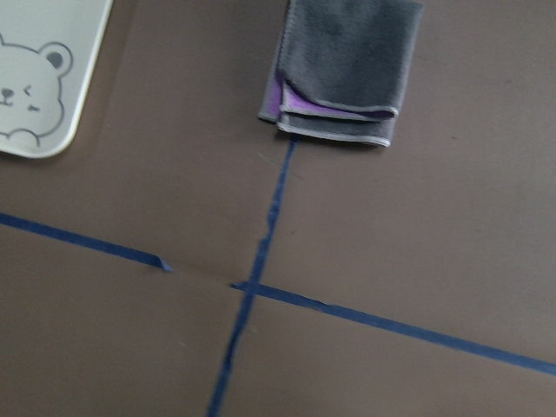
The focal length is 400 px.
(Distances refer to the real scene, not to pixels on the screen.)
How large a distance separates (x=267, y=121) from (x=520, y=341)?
30.2cm

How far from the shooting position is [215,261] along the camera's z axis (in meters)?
0.362

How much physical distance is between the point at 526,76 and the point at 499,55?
0.104 feet

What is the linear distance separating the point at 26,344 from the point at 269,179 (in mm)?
264

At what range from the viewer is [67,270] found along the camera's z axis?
14.25 inches

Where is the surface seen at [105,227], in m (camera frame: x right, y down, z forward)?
(-0.157, 0.018, 0.364)

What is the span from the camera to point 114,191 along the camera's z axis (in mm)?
365

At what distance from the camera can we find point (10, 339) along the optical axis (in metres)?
0.359

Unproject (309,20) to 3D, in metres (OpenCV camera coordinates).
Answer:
(0.027, -0.167, 0.359)

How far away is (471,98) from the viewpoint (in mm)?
368

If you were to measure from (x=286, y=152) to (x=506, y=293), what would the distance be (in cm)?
23.5

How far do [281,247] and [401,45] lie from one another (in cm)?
20.6

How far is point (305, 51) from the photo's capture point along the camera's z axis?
14.11 inches

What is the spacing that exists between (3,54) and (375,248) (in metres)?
0.386

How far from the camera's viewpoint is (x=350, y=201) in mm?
364

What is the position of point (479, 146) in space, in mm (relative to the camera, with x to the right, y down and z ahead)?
(183, -55, 366)

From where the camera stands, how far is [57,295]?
0.361 m

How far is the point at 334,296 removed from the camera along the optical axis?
36.0cm
